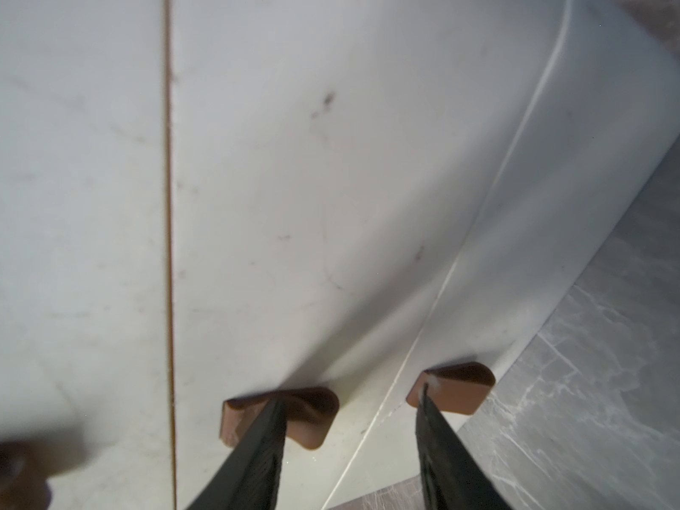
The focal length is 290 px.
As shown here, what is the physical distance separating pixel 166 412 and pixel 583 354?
0.158m

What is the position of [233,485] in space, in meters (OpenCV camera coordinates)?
(-0.023, 0.046, 0.062)

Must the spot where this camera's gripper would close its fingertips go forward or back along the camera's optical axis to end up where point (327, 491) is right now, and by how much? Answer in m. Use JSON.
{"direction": "forward", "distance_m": 0.064}

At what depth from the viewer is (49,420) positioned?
0.228 feet

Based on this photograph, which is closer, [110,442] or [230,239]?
[230,239]

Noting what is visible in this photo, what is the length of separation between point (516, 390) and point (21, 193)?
0.618 ft

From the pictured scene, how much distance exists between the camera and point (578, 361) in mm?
122

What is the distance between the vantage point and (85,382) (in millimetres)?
67

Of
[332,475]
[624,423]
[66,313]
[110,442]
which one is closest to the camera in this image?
[66,313]

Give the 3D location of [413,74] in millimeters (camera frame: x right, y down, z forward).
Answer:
(13, -30, 51)

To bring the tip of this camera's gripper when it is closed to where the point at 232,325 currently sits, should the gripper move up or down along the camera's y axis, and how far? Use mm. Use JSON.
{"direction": "up", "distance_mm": 33}

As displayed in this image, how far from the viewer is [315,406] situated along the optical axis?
96 millimetres

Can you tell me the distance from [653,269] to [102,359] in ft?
0.565

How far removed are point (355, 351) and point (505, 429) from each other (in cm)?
11.4

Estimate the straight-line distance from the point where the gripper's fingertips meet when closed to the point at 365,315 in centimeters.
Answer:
3.3

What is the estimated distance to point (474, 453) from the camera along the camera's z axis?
0.551 ft

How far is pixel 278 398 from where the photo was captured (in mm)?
93

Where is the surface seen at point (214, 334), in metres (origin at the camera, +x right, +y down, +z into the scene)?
(-0.032, 0.019, 0.073)

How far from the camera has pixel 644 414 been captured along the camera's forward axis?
0.336ft

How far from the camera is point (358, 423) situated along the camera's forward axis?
0.127 metres

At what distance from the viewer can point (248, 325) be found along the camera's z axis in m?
0.076

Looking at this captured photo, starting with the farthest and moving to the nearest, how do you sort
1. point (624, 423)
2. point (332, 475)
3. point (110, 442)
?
point (332, 475) > point (624, 423) > point (110, 442)

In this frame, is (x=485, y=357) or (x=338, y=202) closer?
(x=338, y=202)

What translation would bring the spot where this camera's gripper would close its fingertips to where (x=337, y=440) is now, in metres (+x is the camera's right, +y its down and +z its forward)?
(-0.005, 0.028, 0.033)

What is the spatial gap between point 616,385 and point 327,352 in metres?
0.116

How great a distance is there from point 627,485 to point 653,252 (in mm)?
83

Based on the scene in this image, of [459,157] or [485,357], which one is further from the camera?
[485,357]
